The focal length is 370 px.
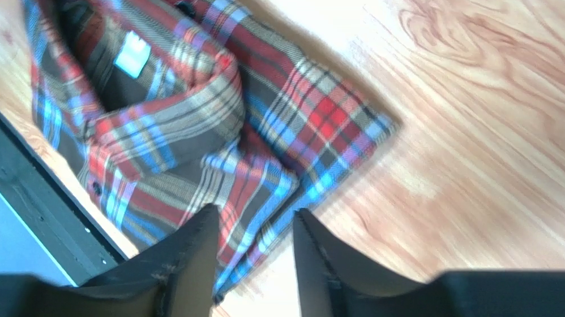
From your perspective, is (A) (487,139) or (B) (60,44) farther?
(B) (60,44)

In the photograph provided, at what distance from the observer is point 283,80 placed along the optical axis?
0.716 ft

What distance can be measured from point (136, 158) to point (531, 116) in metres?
0.224

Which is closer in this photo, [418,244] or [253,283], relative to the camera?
[418,244]

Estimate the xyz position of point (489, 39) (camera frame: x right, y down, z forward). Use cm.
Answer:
(9.7, -5.6, 17.9)

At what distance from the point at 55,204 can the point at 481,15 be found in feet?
1.586

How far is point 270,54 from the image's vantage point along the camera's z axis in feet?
0.713

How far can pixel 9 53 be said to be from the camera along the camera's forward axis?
1.274 feet

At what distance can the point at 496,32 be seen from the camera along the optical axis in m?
0.177

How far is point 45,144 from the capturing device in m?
0.412

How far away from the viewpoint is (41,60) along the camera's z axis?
0.277m

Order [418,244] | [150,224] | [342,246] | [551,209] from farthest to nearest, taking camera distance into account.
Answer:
[150,224] > [418,244] > [551,209] > [342,246]

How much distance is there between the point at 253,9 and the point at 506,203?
7.16 inches

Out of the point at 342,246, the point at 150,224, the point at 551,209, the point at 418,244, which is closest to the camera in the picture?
the point at 342,246

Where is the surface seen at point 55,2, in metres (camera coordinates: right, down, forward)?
(-0.173, -0.119, 0.268)

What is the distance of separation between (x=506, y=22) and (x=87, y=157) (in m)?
0.289

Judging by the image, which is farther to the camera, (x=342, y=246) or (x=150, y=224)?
(x=150, y=224)

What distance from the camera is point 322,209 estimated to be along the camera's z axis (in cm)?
25.3

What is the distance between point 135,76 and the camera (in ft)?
0.833

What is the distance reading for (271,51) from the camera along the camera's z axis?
0.711 ft

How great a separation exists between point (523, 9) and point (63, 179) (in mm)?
455

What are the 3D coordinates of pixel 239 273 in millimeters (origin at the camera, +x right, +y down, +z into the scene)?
(-33, 86, 269)

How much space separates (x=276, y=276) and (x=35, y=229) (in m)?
0.394
